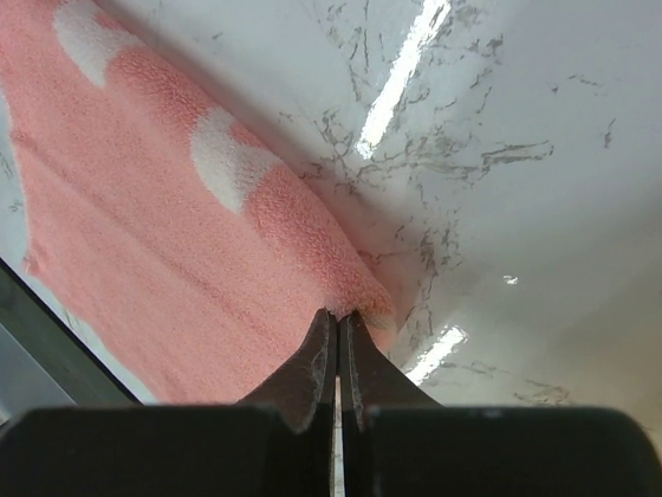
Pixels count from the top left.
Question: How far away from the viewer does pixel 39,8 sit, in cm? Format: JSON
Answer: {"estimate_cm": 19.6}

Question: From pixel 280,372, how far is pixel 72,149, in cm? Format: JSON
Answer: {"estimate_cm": 20.1}

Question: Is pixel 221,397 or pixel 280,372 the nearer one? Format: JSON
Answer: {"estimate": "pixel 280,372"}

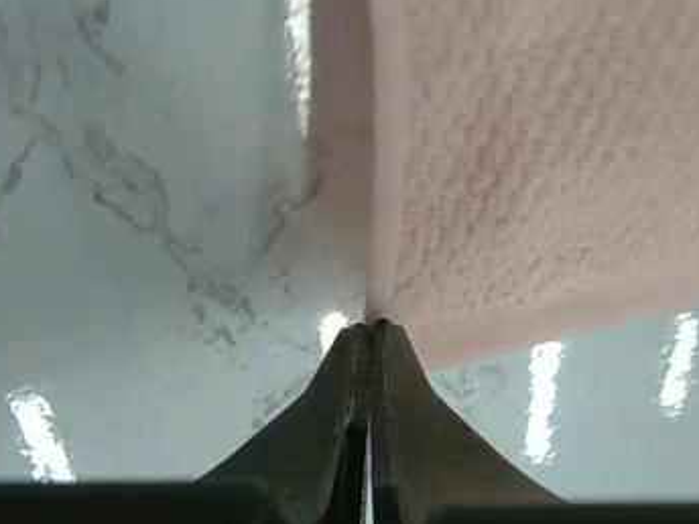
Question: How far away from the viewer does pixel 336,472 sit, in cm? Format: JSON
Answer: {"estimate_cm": 8.3}

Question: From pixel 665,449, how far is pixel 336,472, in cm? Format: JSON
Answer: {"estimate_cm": 19.5}

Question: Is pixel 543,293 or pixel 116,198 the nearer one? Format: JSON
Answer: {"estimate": "pixel 116,198"}

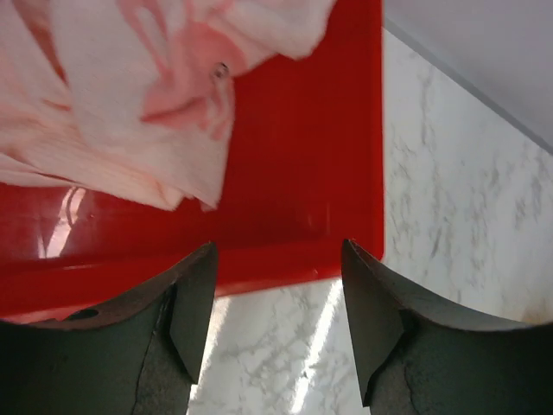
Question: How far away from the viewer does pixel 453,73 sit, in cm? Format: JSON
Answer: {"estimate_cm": 44.9}

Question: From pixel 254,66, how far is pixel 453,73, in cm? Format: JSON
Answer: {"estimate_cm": 29.0}

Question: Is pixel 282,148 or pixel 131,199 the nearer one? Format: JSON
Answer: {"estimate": "pixel 131,199"}

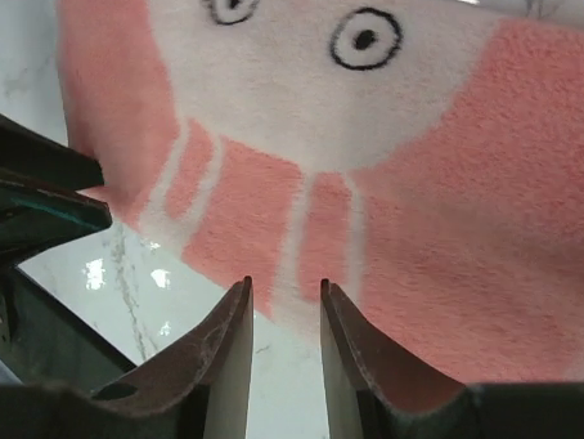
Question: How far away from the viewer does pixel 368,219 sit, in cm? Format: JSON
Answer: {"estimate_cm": 16.6}

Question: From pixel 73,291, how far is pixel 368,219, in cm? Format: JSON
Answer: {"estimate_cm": 26.0}

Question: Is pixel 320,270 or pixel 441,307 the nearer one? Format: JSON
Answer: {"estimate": "pixel 441,307"}

